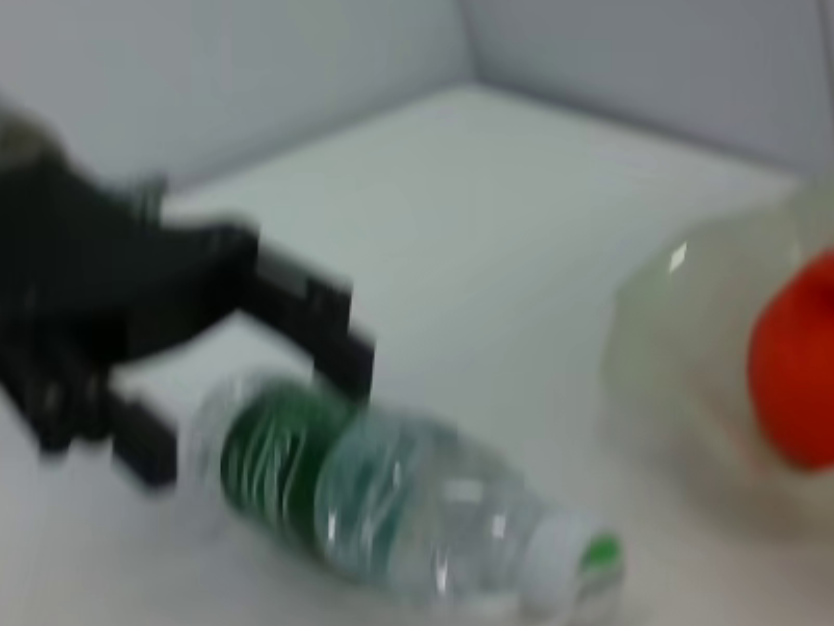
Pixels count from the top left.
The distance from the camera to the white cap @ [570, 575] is 37.2 cm.
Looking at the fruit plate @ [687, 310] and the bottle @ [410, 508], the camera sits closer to the bottle.
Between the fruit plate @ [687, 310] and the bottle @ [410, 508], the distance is 15.3 cm.
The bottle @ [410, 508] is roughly 5.7 cm across.
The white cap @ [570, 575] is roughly 3.0 cm across.
